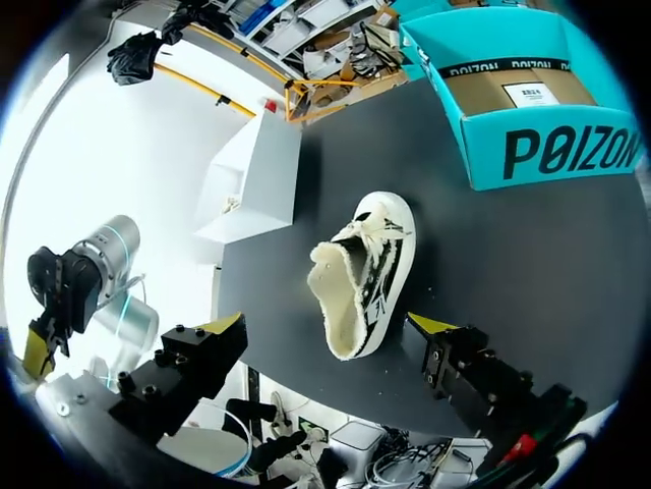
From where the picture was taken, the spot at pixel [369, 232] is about 27 cm away.
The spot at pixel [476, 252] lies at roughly 24 cm from the camera.
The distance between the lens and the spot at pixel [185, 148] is 131 cm.
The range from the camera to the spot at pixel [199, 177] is 143 cm.
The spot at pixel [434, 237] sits 29 cm from the camera.
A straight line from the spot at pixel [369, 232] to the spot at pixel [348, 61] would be 213 cm long.
